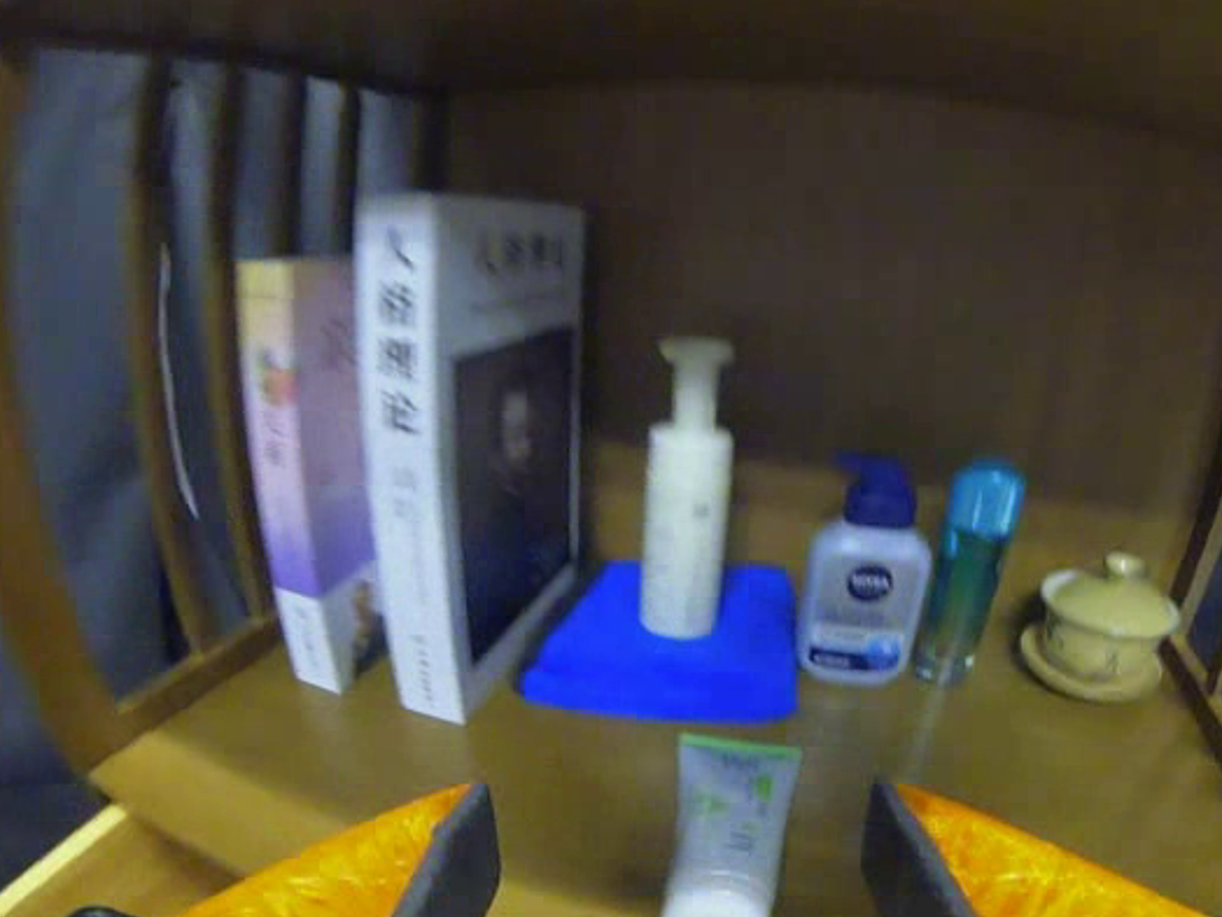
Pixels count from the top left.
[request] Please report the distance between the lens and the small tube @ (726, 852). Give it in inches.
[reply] 8.6 in
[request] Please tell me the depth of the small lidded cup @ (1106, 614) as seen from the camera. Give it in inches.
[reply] 14.0 in
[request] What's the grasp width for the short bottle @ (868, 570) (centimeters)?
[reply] 6.0 cm
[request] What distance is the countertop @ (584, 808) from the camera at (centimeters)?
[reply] 29.6 cm
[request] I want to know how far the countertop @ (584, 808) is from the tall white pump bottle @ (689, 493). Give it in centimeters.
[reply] 18.1 cm
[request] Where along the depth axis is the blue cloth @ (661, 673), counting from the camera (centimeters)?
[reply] 36.0 cm
